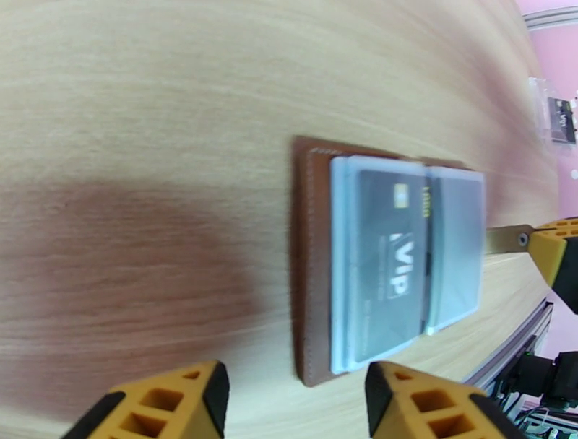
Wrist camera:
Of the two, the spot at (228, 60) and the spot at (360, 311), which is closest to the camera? the spot at (228, 60)
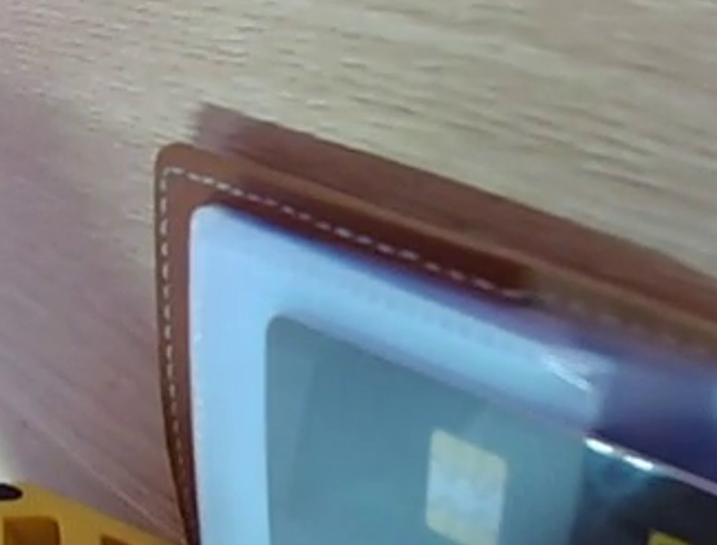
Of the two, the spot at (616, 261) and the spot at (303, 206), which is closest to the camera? the spot at (616, 261)
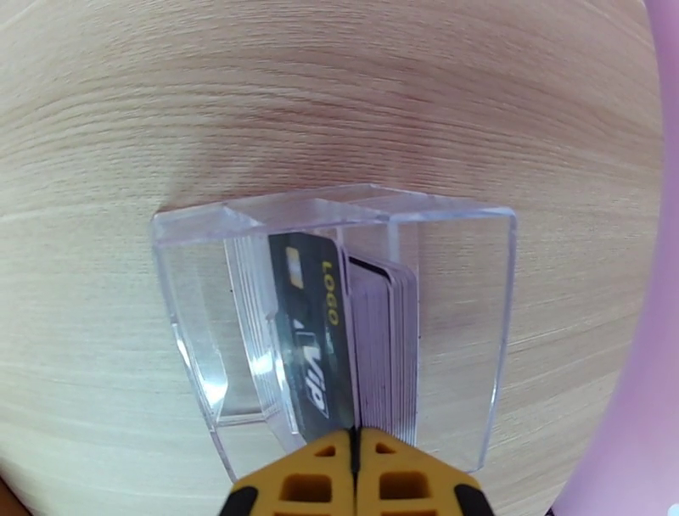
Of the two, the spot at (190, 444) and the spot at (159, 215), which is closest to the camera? the spot at (159, 215)
